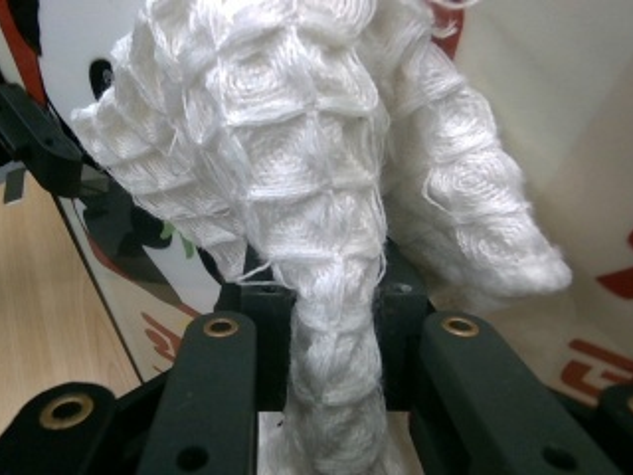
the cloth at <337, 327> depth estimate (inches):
3.0
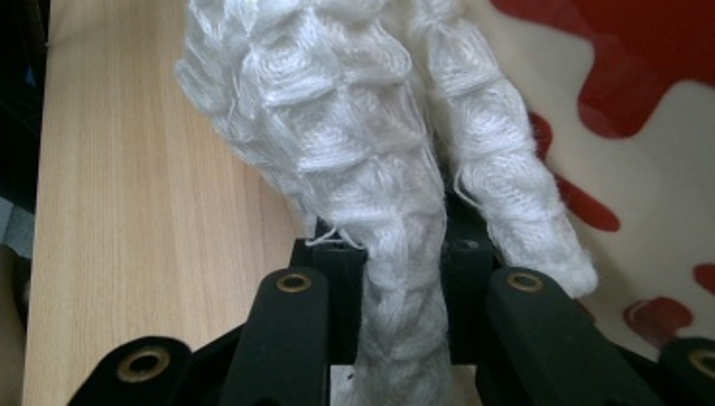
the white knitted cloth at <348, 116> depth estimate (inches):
2.8
